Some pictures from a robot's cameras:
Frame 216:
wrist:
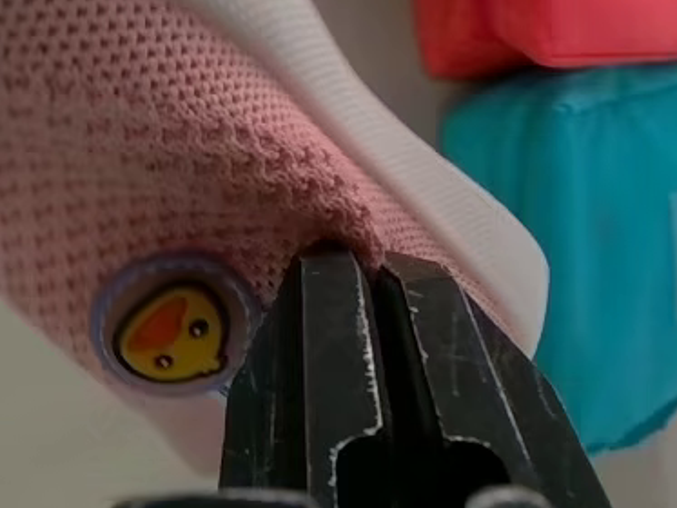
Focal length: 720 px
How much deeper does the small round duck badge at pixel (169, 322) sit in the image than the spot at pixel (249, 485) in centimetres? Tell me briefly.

3.8 cm more distance.

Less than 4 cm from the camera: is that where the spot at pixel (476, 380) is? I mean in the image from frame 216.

Nope

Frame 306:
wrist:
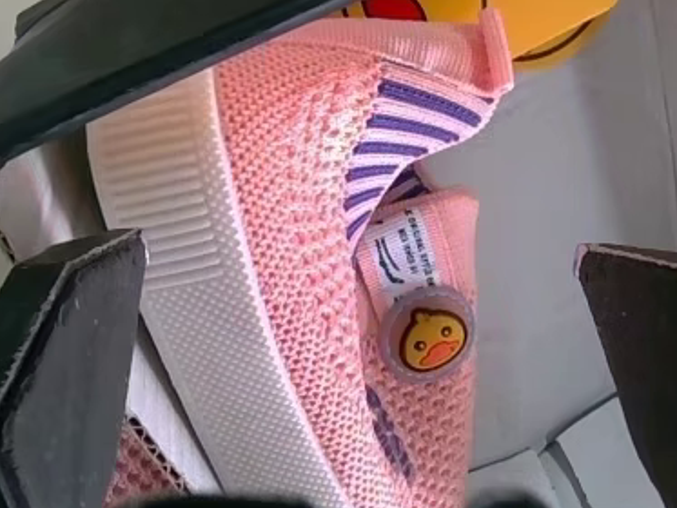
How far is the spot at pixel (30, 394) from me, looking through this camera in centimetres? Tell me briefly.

About 6.4 cm.

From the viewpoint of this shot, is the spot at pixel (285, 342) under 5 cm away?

Nope

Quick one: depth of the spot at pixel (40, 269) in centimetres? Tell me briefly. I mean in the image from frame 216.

It's roughly 9.5 cm from the lens.

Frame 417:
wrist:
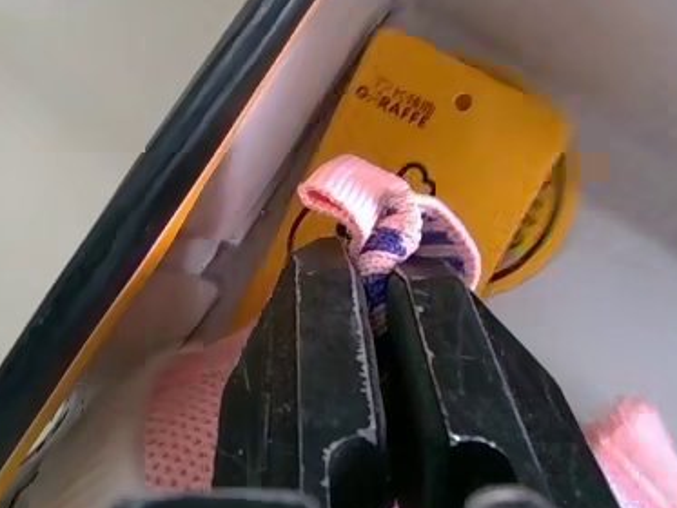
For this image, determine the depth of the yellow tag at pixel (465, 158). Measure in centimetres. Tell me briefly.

It's roughly 12.9 cm from the lens.

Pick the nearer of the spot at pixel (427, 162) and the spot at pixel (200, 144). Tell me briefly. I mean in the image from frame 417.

That's the spot at pixel (200, 144).

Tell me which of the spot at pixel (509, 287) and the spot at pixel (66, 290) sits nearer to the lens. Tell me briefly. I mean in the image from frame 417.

The spot at pixel (66, 290) is closer.

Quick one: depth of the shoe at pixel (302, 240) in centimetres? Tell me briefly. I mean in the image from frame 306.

Roughly 11.4 cm.

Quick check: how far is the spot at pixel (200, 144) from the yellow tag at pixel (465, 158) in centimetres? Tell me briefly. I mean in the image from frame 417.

Just about 6.6 cm.

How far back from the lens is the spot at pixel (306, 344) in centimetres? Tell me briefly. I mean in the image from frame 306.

I'd estimate 11.9 cm.

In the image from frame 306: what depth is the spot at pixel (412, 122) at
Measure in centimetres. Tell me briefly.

About 12.4 cm.

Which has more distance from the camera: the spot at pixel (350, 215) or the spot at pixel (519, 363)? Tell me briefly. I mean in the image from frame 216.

The spot at pixel (350, 215) is the farther one.

